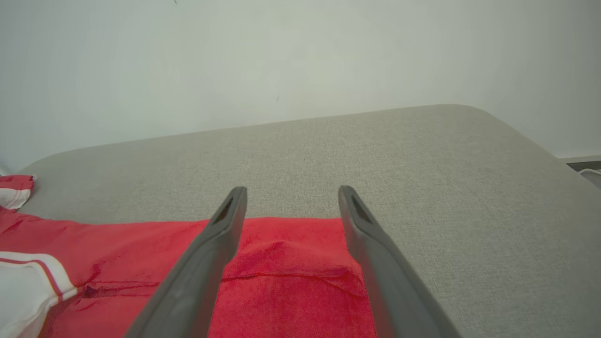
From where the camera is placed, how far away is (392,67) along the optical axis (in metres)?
0.56

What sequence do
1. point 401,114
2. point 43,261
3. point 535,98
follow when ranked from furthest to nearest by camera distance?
point 535,98
point 401,114
point 43,261

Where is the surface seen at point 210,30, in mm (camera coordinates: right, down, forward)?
(-204, -313, 520)

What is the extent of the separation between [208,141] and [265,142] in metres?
0.12

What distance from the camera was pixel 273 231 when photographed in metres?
0.23

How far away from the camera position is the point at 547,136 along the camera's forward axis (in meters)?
0.65

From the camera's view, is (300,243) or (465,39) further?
(465,39)

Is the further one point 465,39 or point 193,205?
point 465,39

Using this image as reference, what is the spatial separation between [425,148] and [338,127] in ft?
0.48

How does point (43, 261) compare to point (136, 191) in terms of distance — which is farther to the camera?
point (136, 191)

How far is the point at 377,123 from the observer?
0.41m

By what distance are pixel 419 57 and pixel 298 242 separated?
21.84 inches

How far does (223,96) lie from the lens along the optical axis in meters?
0.61

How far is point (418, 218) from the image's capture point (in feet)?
0.77

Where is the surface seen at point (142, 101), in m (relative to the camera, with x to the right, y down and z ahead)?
(-0.429, -0.180, 0.621)

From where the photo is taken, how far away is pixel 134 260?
0.720 ft

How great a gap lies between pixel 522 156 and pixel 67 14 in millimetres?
939

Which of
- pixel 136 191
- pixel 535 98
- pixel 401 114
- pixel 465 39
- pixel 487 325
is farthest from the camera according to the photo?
pixel 535 98

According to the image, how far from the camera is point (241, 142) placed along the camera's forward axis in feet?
1.34

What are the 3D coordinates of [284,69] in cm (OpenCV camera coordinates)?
(-3.7, -24.1, 56.6)

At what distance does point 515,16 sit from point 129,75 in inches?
36.65

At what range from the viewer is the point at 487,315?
16.8 centimetres

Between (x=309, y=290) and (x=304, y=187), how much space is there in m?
0.13
